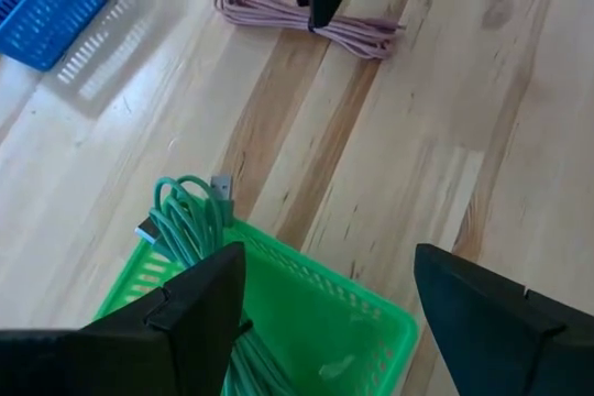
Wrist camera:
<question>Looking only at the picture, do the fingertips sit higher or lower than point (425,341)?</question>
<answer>higher</answer>
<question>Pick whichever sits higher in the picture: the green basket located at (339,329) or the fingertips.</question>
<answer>the fingertips</answer>
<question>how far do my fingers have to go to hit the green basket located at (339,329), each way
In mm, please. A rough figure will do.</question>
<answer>16mm right, 90mm down, 79mm forward</answer>
